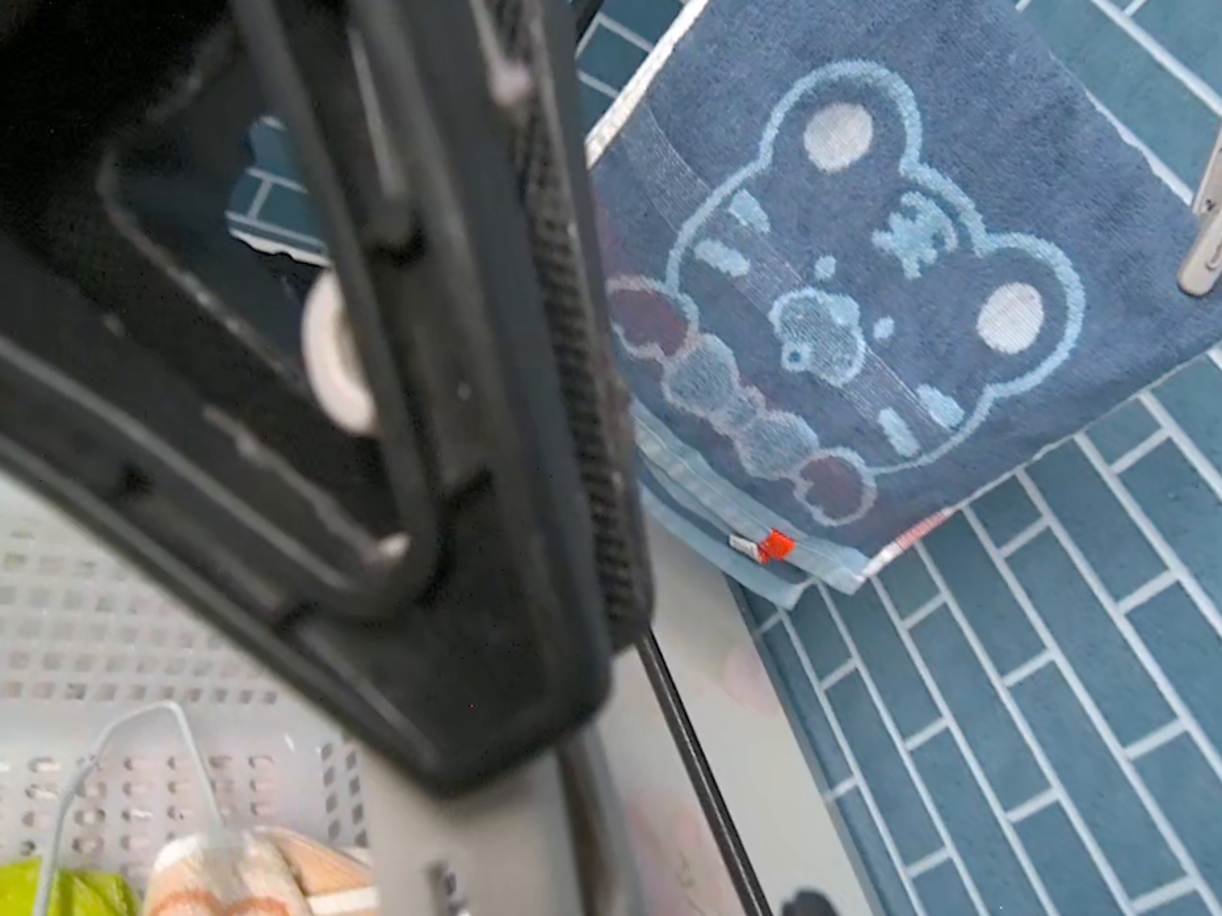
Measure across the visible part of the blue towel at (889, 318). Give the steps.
Real span ≈ 22.3 cm
Edge pixels: (662, 45), (1013, 468)
Span in pixels = sqrt((1013 - 662)^2 + (468 - 45)^2) = 550 px
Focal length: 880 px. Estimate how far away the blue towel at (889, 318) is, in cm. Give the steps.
Distance = focal length * real span / span in pixels = 880 * 22.3 / 550 = 35.7 cm
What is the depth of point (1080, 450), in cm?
53.6
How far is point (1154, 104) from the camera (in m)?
0.528
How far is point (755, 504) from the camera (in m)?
0.429
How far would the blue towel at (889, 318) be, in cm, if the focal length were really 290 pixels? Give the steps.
Distance = focal length * real span / span in pixels = 290 * 22.3 / 550 = 11.8 cm
